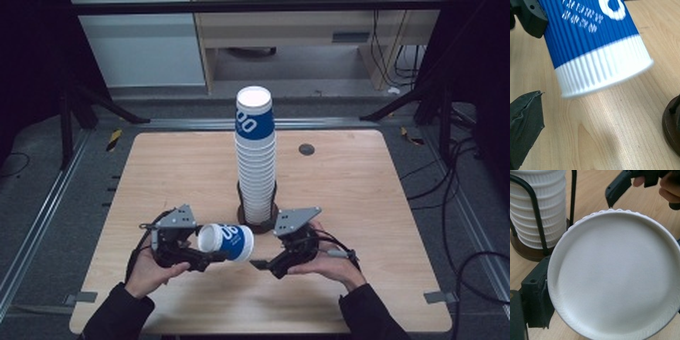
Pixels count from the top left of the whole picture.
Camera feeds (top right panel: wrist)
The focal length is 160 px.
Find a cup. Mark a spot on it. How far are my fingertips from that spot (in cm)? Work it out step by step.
Where the fingertips would meet: pixel (608, 97), depth ≈ 11.2 cm
Cup: pixel (595, 47), depth ≈ 9.6 cm
Ahead = object depth - fingertip depth = 9.6 - 11.2 = -1.6 cm
Right of the fingertips ≈ -0.9 cm
Down from the fingertips ≈ -3.1 cm
Straight-line distance = √(ahead² + right² + down²) = √((-1.6)² + (-0.9)² + (-3.1)²) = 3.6 cm
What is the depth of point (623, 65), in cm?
9.7
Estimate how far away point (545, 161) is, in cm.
17.6
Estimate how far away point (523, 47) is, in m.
0.32
